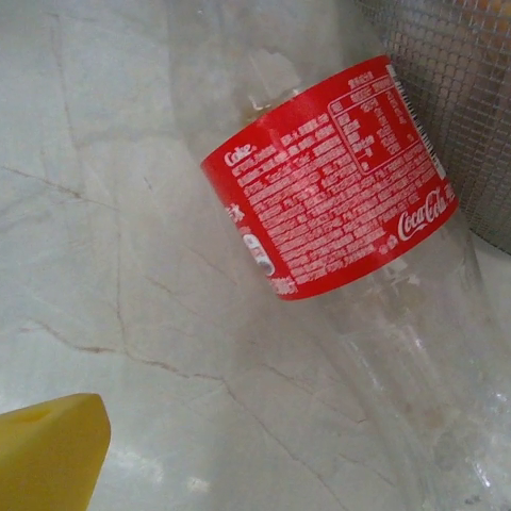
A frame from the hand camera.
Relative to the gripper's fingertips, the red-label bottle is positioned 0.5 cm right, 4.2 cm up and 2.9 cm forward.
